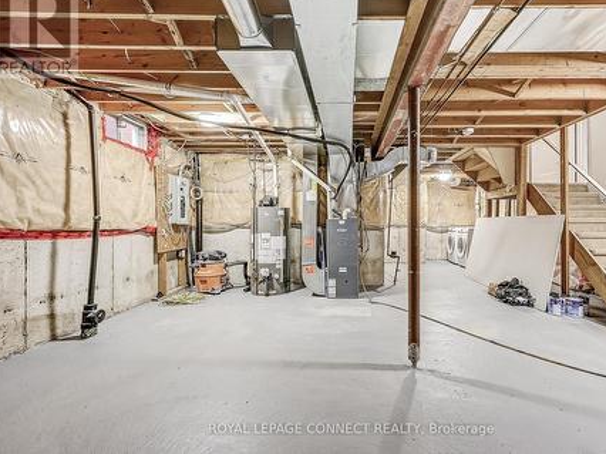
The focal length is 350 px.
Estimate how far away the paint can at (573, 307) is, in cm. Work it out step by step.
Edges: (573, 297), (573, 317)
Physical size ≈ 22.3 cm
Size in the image = 317 - 297 = 20 px
Distance = focal length × physical size / size in the image = 350 × 22.3 / 20 = 390.2 cm
